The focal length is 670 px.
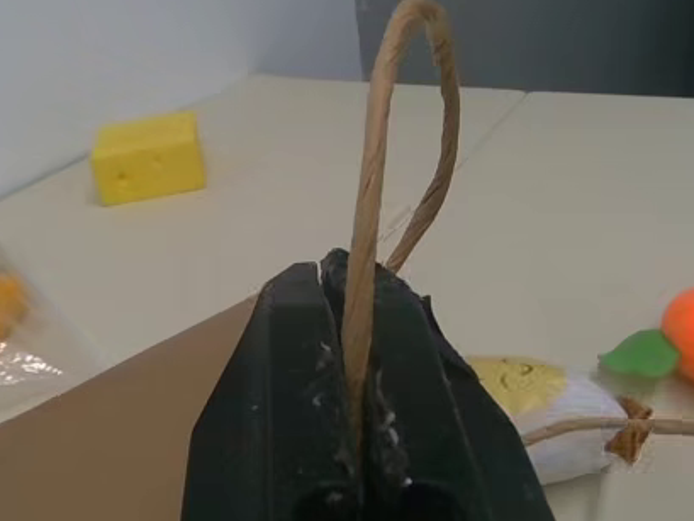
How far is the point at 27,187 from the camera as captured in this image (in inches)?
25.15

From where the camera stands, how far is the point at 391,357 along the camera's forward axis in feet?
0.23

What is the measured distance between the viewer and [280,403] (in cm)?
6.3

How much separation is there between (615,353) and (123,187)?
0.41 m

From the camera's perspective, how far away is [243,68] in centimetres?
85.2

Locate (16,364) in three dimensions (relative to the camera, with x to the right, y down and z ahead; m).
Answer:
(-0.195, 0.062, 0.378)

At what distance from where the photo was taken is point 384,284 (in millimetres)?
81

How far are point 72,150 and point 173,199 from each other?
197 mm

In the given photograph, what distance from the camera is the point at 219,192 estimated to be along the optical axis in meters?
0.57

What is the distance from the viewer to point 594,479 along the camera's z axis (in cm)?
28.5

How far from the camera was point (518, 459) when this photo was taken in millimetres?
64

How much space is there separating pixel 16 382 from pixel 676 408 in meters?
0.34

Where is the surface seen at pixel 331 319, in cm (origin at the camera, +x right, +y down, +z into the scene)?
(-0.2, 0.6, 7.3)

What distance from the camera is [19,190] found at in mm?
642

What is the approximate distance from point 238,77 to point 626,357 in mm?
653

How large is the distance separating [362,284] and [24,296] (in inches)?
16.33

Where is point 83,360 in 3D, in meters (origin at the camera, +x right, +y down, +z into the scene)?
(-0.153, 0.059, 0.377)

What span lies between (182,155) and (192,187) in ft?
0.10
